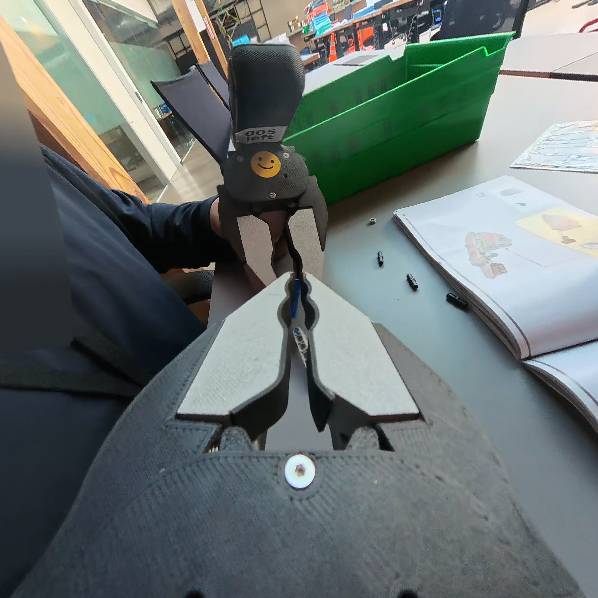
Is the surface at (555,207) nearer the camera than the surface at (246,330), or is it the reverse?
surface at (246,330)
Which of the surface at (407,265) and the surface at (41,524) is the camera farther from?
surface at (407,265)
Compare the depth of the surface at (370,307) and the surface at (392,413); which is closer to the camera?
surface at (392,413)
What's the camera depth reading for the surface at (510,219)? [centimeters] Leave out the unit.
23.1
